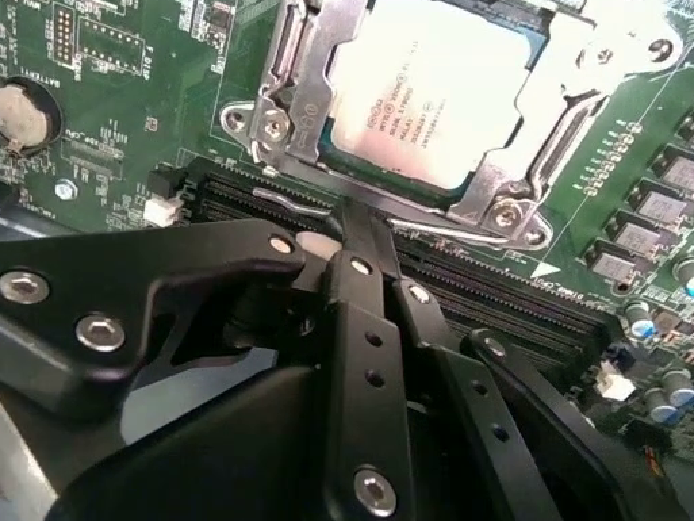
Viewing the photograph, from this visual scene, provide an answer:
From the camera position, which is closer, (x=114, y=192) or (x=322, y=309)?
(x=322, y=309)

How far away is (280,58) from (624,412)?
6.62 inches

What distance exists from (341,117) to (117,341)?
93 mm

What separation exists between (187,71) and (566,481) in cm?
13.8

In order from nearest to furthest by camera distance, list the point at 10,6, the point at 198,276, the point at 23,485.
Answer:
the point at 23,485 → the point at 198,276 → the point at 10,6

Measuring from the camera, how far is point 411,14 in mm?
127

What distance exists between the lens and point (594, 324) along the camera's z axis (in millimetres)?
171

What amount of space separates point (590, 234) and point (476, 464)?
4.00 inches

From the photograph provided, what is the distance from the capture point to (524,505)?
7.5 cm

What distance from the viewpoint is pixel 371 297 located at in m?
0.11

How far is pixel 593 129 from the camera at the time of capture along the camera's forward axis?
14.3 centimetres

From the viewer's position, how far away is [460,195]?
0.15 meters

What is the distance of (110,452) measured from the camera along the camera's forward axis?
0.07m

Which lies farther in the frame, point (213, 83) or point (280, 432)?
point (213, 83)

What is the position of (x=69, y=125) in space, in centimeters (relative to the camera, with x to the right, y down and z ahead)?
(-8.9, -4.4, 16.7)

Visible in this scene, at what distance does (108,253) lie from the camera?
84mm

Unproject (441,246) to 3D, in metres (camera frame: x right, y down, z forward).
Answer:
(0.029, -0.004, 0.170)

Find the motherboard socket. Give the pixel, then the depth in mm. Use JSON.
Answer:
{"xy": [294, 65], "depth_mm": 140}
